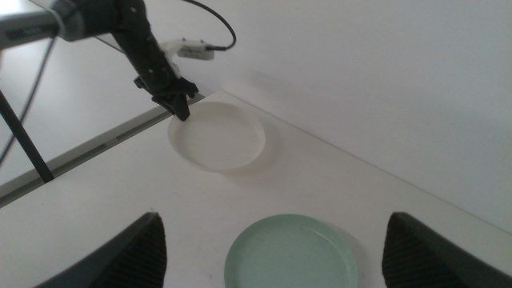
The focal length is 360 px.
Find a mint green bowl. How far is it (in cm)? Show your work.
Pixel: (289, 252)
Edge pixels: (229, 251), (351, 251)
Size in the image = 351 - 229 = 122 px
Actual size ~ 18.1 cm
Depth = focal length * actual size / size in the image = 360 * 18.1 / 122 = 53.4 cm
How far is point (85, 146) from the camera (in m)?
0.768
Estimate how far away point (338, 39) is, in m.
0.591
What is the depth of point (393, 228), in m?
0.112
